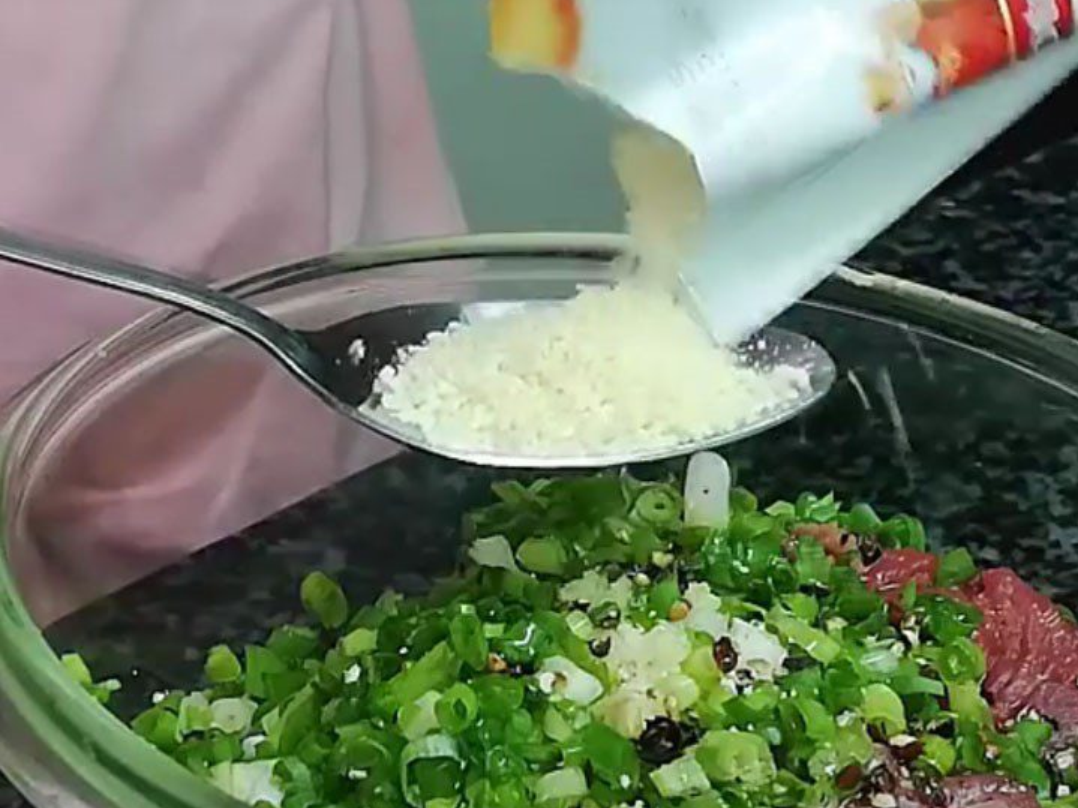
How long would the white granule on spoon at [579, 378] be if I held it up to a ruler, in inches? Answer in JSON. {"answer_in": 2.4}
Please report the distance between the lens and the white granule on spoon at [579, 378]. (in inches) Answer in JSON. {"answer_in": 16.8}
